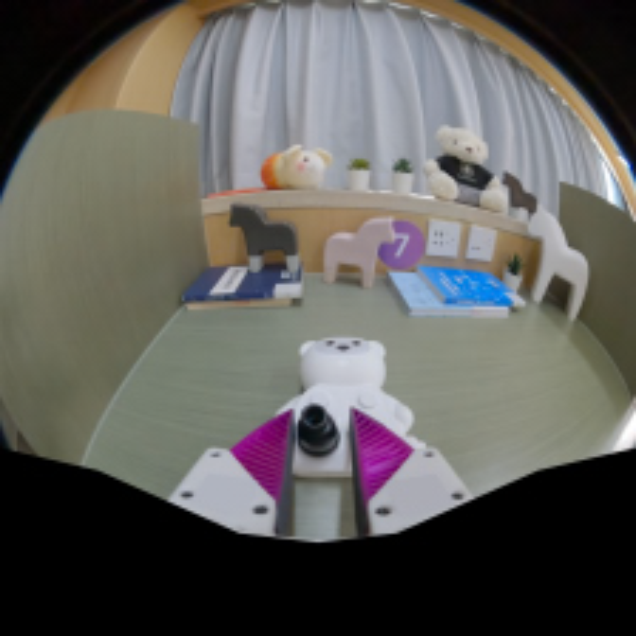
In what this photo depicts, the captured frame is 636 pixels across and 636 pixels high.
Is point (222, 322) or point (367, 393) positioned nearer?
point (367, 393)

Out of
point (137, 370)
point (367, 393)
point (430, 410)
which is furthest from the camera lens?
point (137, 370)

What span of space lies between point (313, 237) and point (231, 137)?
56.3 cm

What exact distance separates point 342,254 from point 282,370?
0.912 ft

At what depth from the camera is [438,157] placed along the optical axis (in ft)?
1.678

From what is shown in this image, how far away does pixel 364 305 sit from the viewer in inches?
17.49

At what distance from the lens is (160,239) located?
13.97 inches

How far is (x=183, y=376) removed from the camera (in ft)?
0.943

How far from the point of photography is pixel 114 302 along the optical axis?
253 millimetres

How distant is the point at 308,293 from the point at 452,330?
0.914 ft

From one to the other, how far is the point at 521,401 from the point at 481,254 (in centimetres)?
42.7

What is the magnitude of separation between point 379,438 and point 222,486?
7.9 cm

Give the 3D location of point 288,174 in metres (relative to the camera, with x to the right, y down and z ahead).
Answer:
(-0.070, -0.330, 0.506)

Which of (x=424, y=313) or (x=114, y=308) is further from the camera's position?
(x=424, y=313)

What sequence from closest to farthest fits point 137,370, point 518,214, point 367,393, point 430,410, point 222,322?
point 367,393 < point 430,410 < point 137,370 < point 222,322 < point 518,214

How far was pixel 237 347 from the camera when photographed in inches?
13.44

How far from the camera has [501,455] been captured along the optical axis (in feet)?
0.554

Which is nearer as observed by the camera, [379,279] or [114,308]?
[114,308]

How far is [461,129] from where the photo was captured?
435mm

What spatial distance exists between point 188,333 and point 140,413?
6.77 inches

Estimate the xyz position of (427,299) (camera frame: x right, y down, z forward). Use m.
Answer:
(0.201, -0.033, 0.429)

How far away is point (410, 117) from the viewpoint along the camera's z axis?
640 millimetres

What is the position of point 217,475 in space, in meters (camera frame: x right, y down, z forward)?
(-0.041, 0.065, 0.080)
